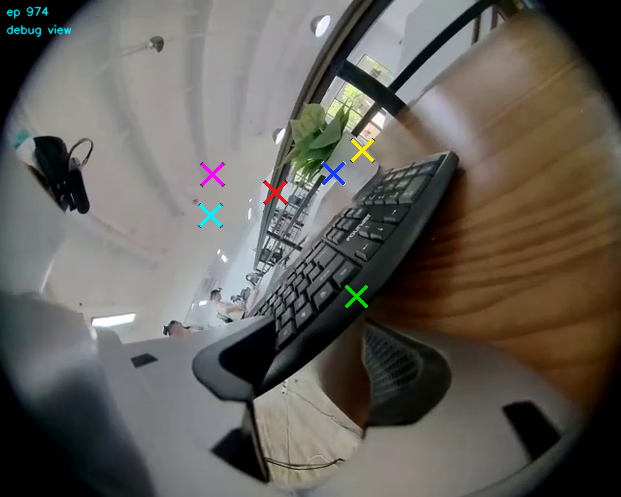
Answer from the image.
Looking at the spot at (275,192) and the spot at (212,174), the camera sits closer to the spot at (275,192).
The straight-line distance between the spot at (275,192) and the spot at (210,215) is 368.1 cm.
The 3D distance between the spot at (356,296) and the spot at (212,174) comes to 438.3 cm.
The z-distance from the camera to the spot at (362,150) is 23.9 cm.
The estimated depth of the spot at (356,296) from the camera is 10.2 cm.
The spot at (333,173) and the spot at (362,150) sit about 7.2 cm from each other.
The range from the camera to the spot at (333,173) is 25.3 cm.
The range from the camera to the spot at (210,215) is 345.6 cm.
